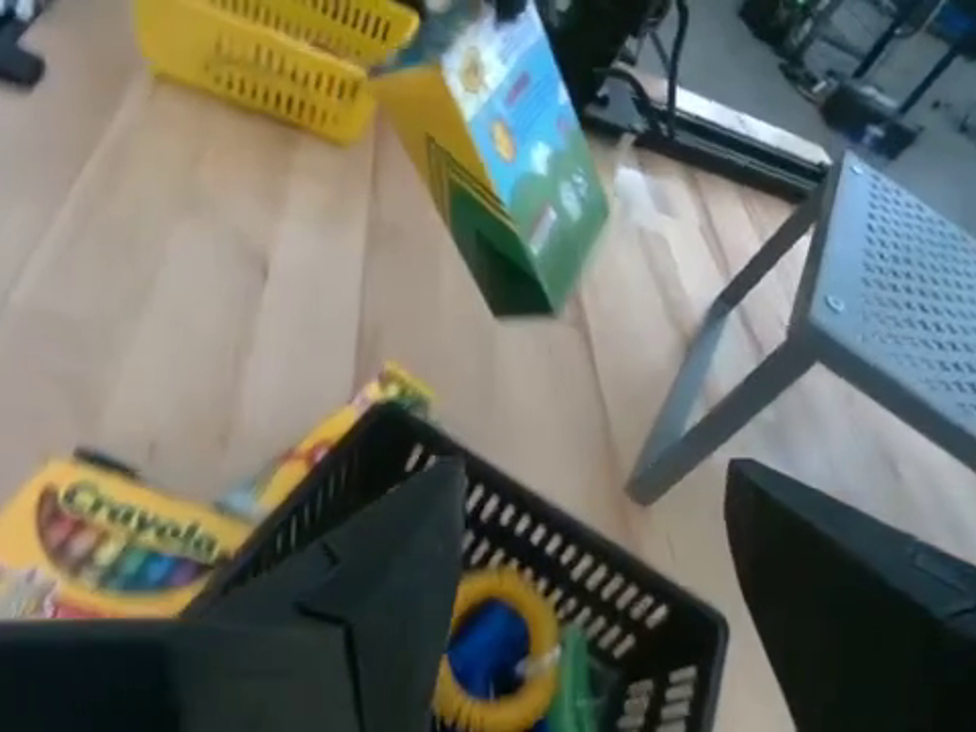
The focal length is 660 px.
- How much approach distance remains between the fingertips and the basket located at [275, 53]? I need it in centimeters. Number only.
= 32
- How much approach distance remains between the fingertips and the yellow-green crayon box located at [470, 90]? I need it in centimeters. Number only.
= 12
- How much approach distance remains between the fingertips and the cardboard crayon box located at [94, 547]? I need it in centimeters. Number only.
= 7
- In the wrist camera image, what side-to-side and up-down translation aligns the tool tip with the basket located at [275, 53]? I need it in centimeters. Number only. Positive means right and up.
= (-17, 9)
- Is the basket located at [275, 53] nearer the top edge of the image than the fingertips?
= yes
